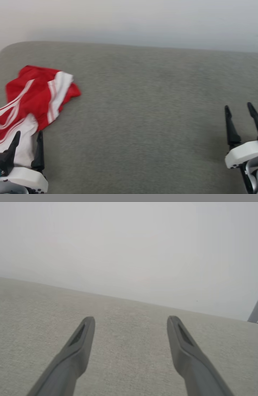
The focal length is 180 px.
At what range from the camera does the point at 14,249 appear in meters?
0.53

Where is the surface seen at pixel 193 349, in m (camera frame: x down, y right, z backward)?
(0.022, 0.028, -0.079)

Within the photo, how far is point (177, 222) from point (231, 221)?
13.1 cm

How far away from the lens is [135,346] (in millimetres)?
274

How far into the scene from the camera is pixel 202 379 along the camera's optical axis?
6.8 cm

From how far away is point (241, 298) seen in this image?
1.653 feet

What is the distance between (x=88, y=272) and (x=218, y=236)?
37.0 centimetres

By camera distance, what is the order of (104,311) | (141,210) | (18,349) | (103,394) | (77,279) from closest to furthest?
(103,394) → (18,349) → (104,311) → (141,210) → (77,279)

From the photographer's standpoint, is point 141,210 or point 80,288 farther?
point 80,288

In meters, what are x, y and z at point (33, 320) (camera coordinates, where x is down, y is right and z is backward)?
(0.038, -0.168, -0.308)

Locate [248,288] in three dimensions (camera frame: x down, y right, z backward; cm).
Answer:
(-2.8, 32.8, -48.9)

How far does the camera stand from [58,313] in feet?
1.08

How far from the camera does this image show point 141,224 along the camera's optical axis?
1.483ft

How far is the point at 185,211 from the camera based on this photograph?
1.401ft

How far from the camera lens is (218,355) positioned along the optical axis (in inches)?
10.78

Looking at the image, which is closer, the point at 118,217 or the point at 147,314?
the point at 147,314

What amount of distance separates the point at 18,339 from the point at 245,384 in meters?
0.32

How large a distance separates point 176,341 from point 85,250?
0.47 m

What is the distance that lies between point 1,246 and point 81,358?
62.0 centimetres

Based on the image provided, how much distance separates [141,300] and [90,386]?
36.0 cm

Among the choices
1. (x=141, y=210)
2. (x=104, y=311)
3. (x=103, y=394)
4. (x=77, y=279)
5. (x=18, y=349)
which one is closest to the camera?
(x=103, y=394)

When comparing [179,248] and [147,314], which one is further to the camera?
[179,248]

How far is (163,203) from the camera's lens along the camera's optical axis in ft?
1.39
